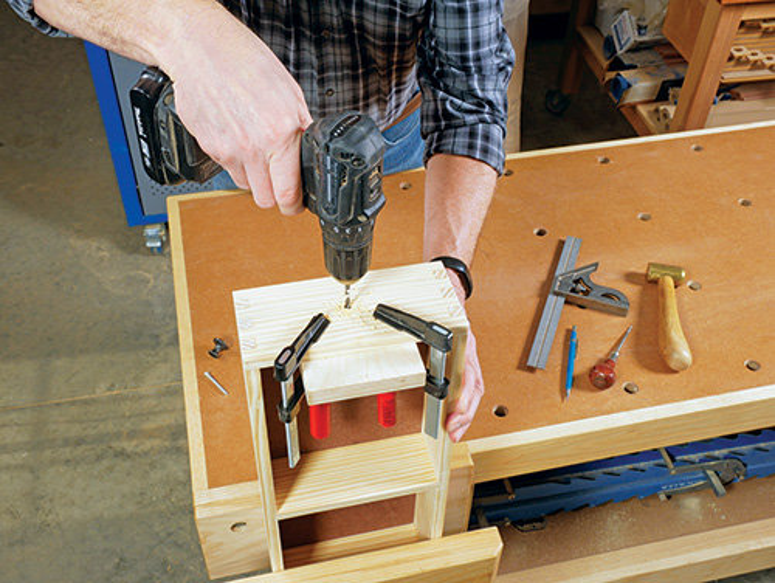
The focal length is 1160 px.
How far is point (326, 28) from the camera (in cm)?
168.7
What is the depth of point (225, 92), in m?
1.245
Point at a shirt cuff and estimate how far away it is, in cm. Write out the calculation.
Position in the image: (470, 144)
Edges: (425, 140), (502, 146)
Span in the image = √((502 − 425)² + (146 − 140)²) = 77 px
Physical span ≈ 11.4 cm
Distance = focal length × physical span / span in the image = 1160 × 11.4 / 77 = 171.7 cm
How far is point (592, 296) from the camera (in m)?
1.731
